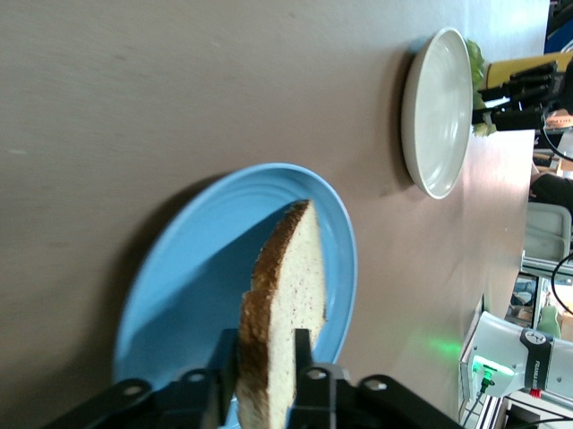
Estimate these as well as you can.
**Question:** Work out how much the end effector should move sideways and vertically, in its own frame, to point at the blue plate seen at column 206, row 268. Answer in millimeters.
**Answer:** Left: 38 millimeters and up: 29 millimeters.

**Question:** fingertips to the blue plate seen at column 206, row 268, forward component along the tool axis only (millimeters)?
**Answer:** 42 millimeters.

